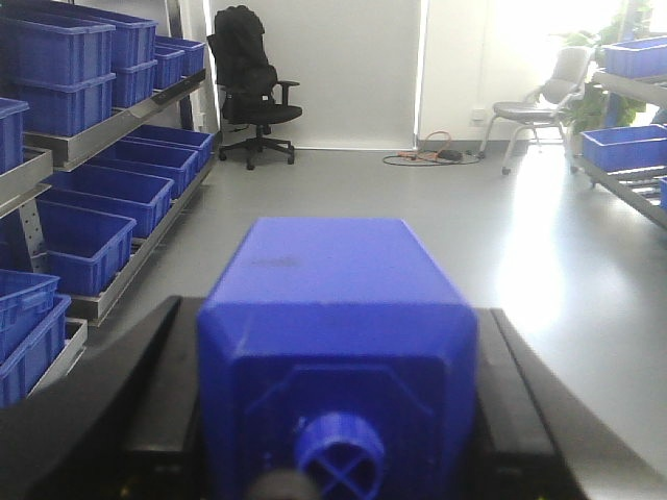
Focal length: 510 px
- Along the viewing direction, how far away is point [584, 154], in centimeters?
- approximately 312.1 cm
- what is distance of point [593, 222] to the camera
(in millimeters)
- approximately 2738 mm
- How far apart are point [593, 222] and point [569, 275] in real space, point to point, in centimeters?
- approximately 69.0 cm
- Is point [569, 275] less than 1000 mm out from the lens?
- nope
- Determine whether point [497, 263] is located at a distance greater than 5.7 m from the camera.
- nope
